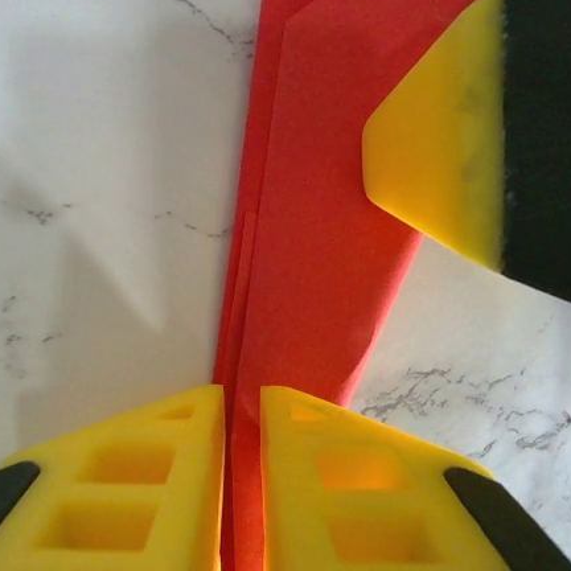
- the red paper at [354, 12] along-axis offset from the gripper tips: 5.6 centimetres
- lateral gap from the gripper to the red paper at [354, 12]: 2.4 centimetres right
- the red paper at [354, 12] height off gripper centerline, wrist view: 6.3 centimetres up
